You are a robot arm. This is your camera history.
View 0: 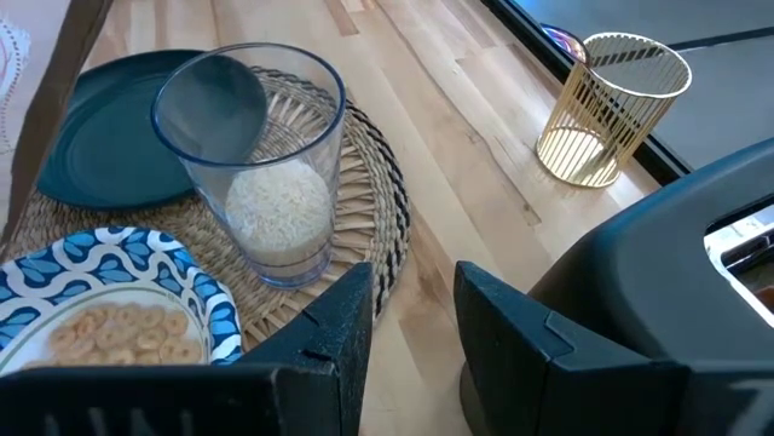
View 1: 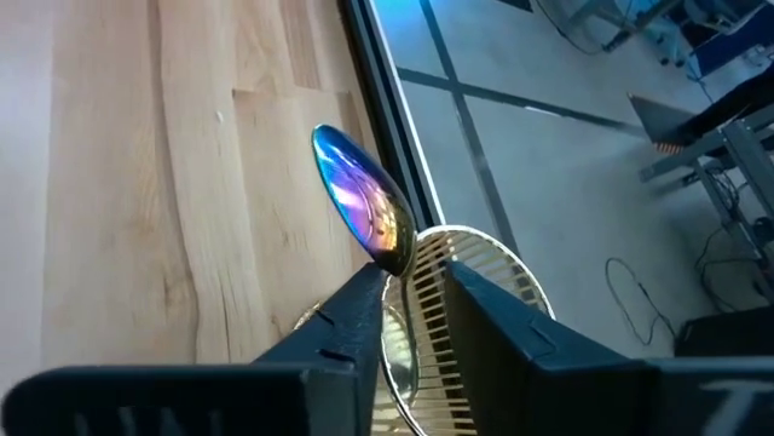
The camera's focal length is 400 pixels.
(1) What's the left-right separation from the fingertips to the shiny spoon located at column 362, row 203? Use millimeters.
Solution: Left by 17 millimetres
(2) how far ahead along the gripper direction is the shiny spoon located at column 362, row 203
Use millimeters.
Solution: About 6 millimetres
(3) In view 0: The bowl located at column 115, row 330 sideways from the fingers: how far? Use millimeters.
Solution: Left by 190 millimetres
